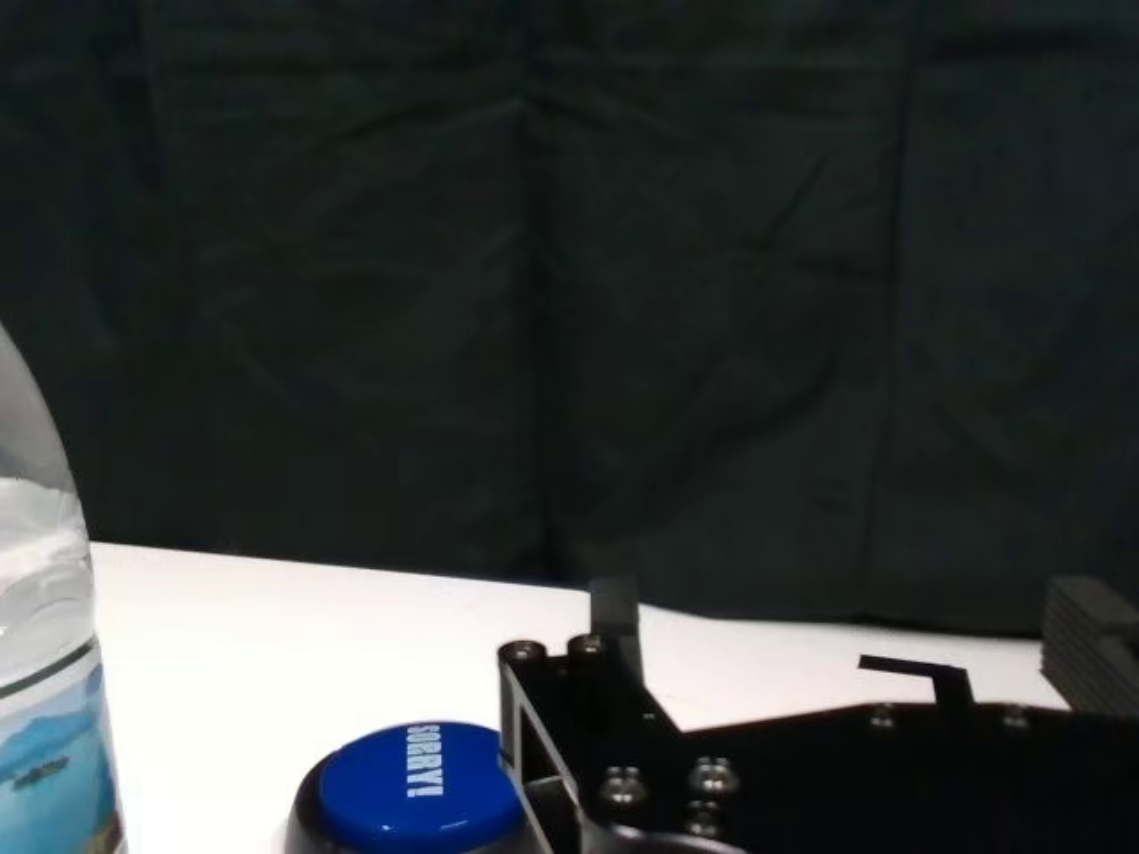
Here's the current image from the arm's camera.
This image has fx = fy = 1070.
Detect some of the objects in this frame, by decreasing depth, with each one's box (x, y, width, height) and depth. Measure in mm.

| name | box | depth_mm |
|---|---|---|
| black curtain | [0, 0, 1139, 632] | 491 |
| blue push button | [319, 722, 204, 132] | 320 |
| clear plastic water bottle | [0, 327, 126, 527] | 199 |

